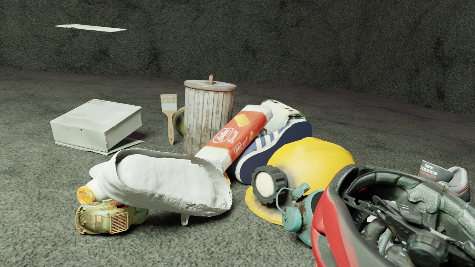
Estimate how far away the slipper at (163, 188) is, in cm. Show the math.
Edge pixels: (103, 163), (230, 207)
Real span across the view: about 21.3 cm
Span in pixels = sqrt((230 - 103)^2 + (207 - 163)^2) = 134 px
Focal length: about 340 px
Depth = focal length * real span / span in pixels = 340 * 21.3 / 134 = 54.0 cm
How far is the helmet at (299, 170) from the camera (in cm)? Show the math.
Edge pixels: (252, 211), (331, 142)
Real span across the view: about 20.7 cm
Span in pixels = sqrt((331 - 252)^2 + (211 - 142)^2) = 105 px
Depth = focal length * real span / span in pixels = 340 * 20.7 / 105 = 67.0 cm
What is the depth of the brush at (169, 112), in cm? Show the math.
Edge pixels: (169, 94), (170, 144)
Real span across the view: about 14.2 cm
Span in pixels = sqrt((170 - 169)^2 + (144 - 94)^2) = 50 px
Depth = focal length * real span / span in pixels = 340 * 14.2 / 50 = 96.6 cm
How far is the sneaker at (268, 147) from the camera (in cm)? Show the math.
Edge pixels: (234, 177), (307, 121)
Real span across the view: about 22.2 cm
Span in pixels = sqrt((307 - 234)^2 + (177 - 121)^2) = 92 px
Depth = focal length * real span / span in pixels = 340 * 22.2 / 92 = 82.0 cm
